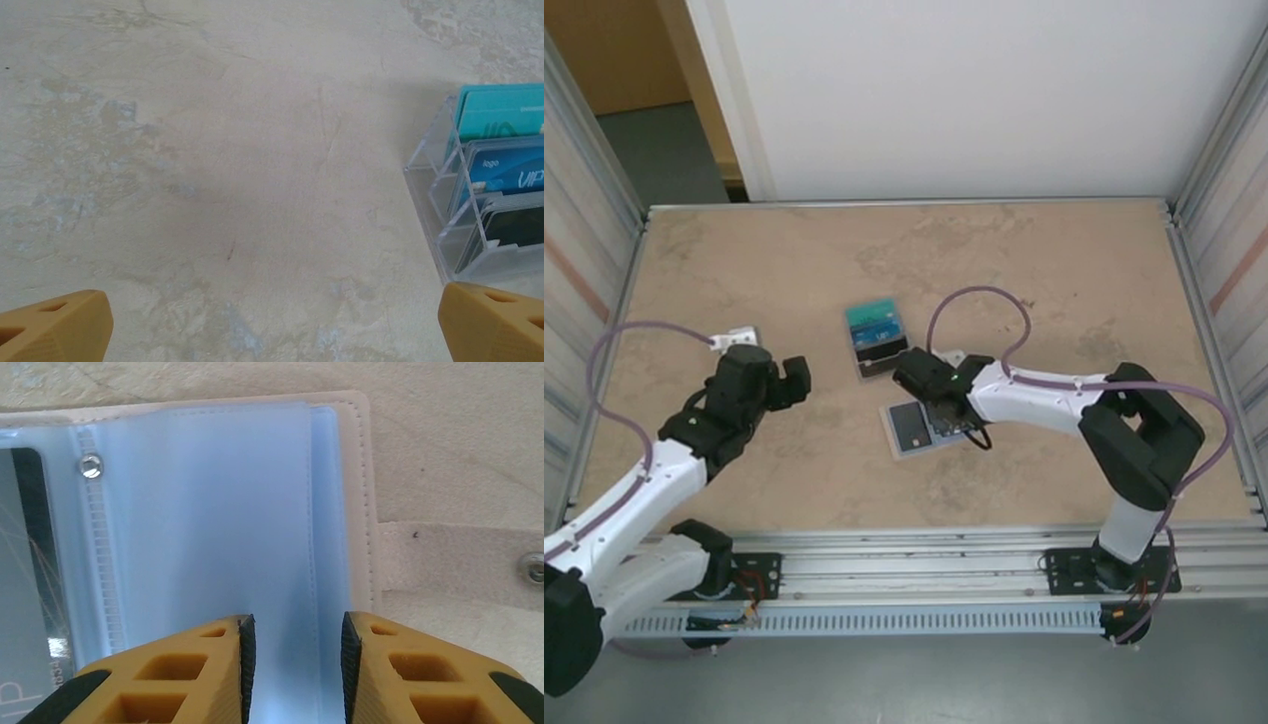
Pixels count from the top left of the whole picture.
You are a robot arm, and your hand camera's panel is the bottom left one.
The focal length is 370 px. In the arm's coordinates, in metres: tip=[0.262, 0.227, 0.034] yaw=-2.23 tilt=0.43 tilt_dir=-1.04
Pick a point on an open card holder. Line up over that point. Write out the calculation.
Open card holder: at (215, 528)
Going straight down, the gripper lands at: (291, 609)
Offset right in the image ≈ -0.022 m
Offset up in the image ≈ 0.025 m
Image right, in the arm's axes = (cos(yaw), sin(yaw)) = (cos(-2.23), sin(-2.23)) = (-0.612, -0.790)
Image up, in the arm's axes = (-sin(yaw), cos(yaw)) = (0.790, -0.612)
Move = offset right * image right + offset up * image up = -0.022 * (-0.612, -0.790) + 0.025 * (0.790, -0.612) = (0.033, 0.002) m
Target = tip + move = (0.262, 0.227) + (0.033, 0.002) = (0.295, 0.229) m
Length of the move = sqrt(0.033^2 + 0.002^2) = 0.033 m
Already lined up (within 0.02 m)? 0.033 >= 0.02, so no
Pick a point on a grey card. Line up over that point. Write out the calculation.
Grey card: at (19, 556)
Going straight down, the gripper lands at: (291, 609)
Offset right in the image ≈ -0.072 m
Offset up in the image ≈ 0.018 m
Image right, in the arm's axes = (cos(yaw), sin(yaw)) = (cos(-2.23), sin(-2.23)) = (-0.612, -0.790)
Image up, in the arm's axes = (-sin(yaw), cos(yaw)) = (0.790, -0.612)
Move = offset right * image right + offset up * image up = -0.072 * (-0.612, -0.790) + 0.018 * (0.790, -0.612) = (0.058, 0.046) m
Target = tip + move = (0.262, 0.227) + (0.058, 0.046) = (0.320, 0.273) m
Length of the move = sqrt(0.058^2 + 0.046^2) = 0.074 m
Already lined up (within 0.02 m)? 0.074 >= 0.02, so no
